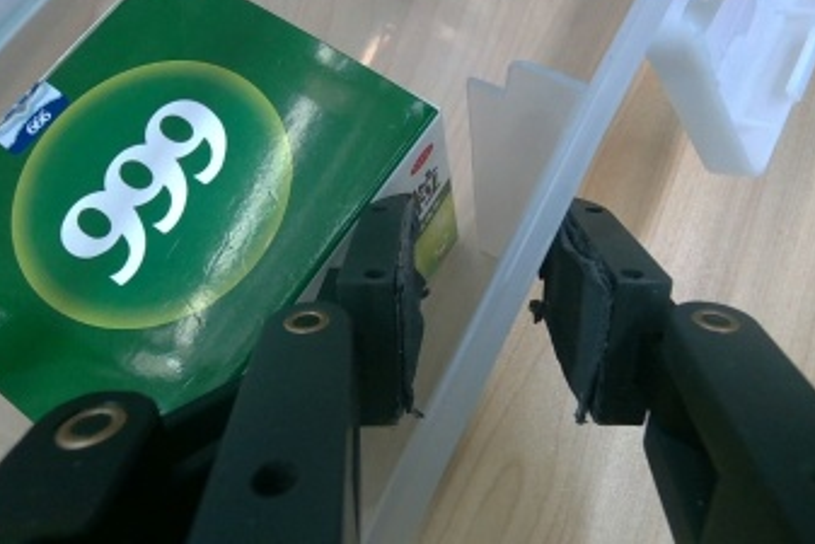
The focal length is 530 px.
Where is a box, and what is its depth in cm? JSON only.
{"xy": [146, 211], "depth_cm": 9.5}
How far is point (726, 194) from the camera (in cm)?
17.3
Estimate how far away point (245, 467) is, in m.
0.049
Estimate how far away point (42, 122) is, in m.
0.102
